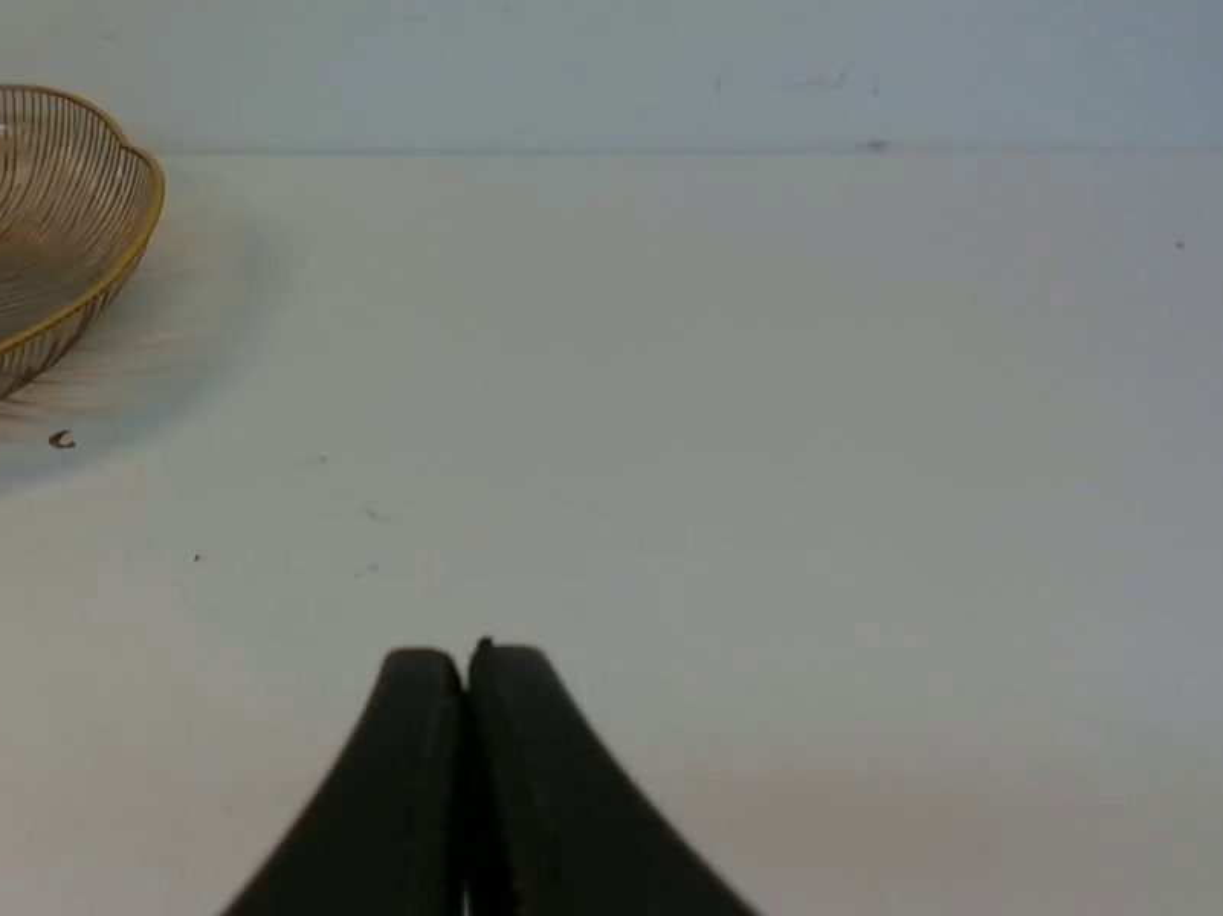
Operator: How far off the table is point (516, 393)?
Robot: It's 0.0 inches up.
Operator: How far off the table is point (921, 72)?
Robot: Its height is 1.2 inches.
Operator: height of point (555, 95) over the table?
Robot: Its height is 1.0 inches.
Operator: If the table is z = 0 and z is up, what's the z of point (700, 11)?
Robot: Its height is 2.3 inches.
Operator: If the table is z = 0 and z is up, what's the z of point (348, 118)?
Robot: It's 0.6 inches up.
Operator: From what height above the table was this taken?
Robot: The camera is at 9.4 inches.
